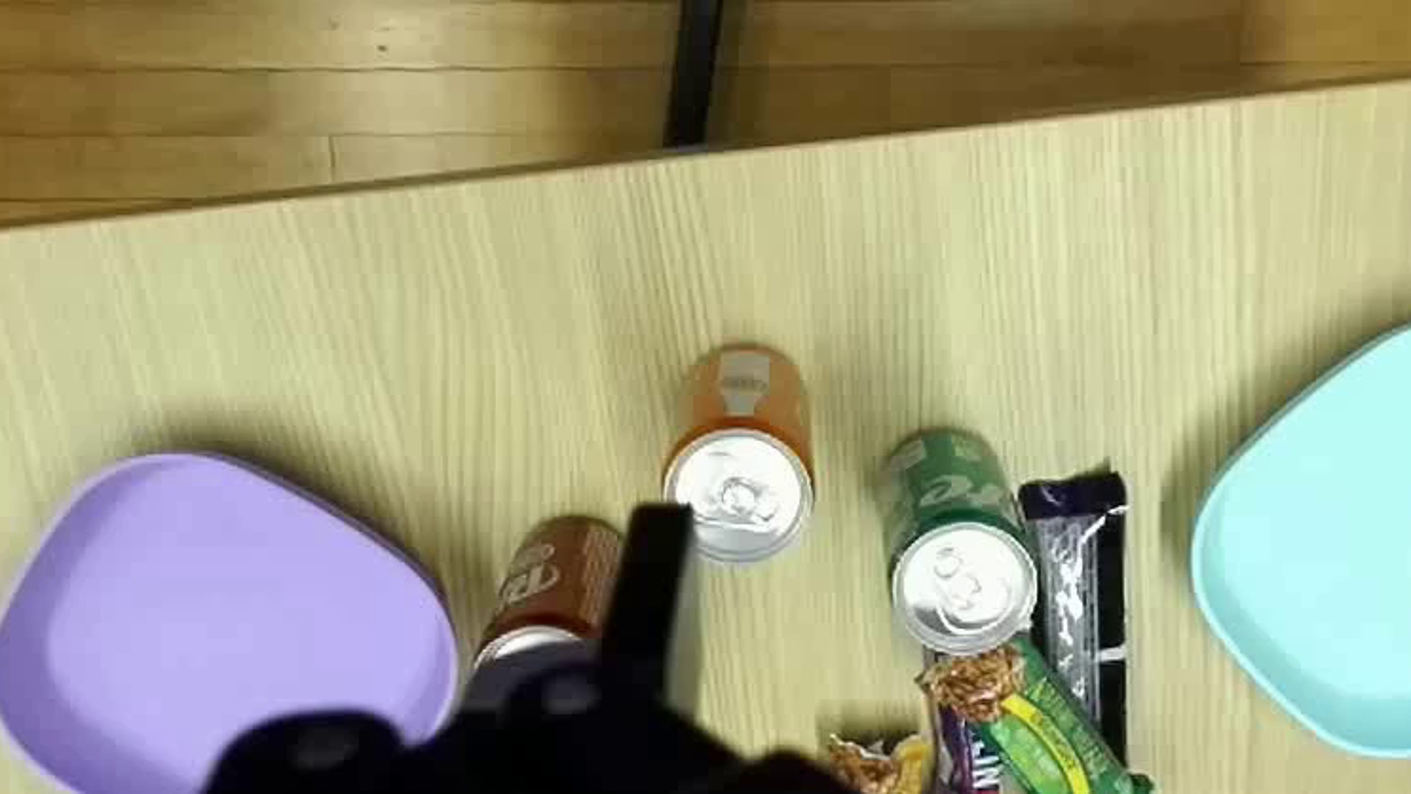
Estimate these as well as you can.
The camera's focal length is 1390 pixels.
Determine the physical width of the green Sprite can @ x=956, y=536. 2.0 inches
I'd like to know the width of the orange can @ x=735, y=470. 2.0 inches
How much distance separates the camera from the purple plastic plate? 24.5 inches
